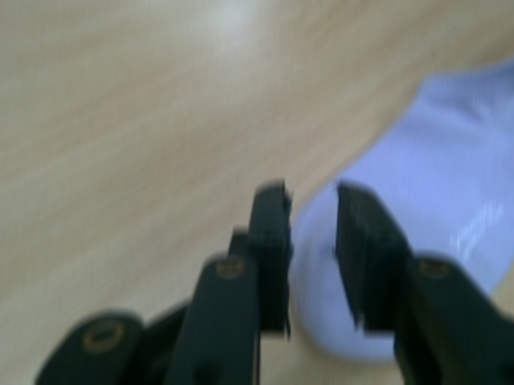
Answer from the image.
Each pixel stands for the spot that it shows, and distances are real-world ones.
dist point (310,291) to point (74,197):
4.7 inches.
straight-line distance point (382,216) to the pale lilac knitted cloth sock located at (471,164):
4.9 inches.
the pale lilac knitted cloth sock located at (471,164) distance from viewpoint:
6.9 inches.
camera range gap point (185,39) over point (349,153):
1.7 inches.
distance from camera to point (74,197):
6.7 inches.
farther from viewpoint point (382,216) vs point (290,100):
Point (290,100).
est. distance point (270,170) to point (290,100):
2.0 inches.
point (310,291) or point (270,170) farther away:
Point (270,170).
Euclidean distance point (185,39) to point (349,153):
5.1 inches.
